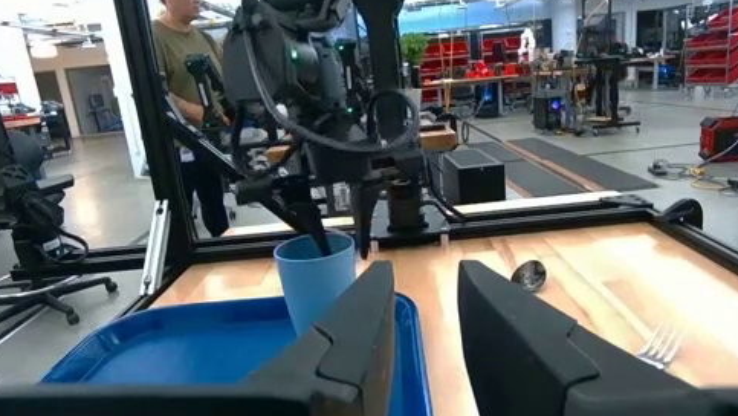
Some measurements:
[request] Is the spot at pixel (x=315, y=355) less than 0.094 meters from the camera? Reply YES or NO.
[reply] YES
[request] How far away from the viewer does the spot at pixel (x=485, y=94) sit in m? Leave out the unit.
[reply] 5.64
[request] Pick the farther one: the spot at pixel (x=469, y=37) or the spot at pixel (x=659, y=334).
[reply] spot at pixel (x=469, y=37)
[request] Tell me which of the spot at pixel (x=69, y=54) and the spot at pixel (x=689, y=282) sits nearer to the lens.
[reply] spot at pixel (x=689, y=282)
